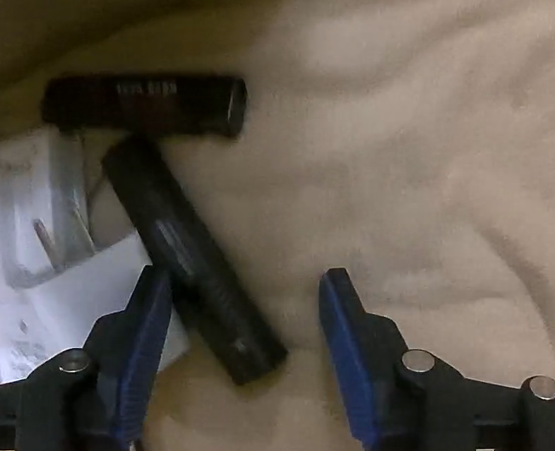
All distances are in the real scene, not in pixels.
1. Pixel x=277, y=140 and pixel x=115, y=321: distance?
2.7 in
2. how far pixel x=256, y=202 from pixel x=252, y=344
1.7 in
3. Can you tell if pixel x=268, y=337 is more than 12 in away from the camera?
Nope
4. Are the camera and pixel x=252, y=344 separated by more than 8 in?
Nope
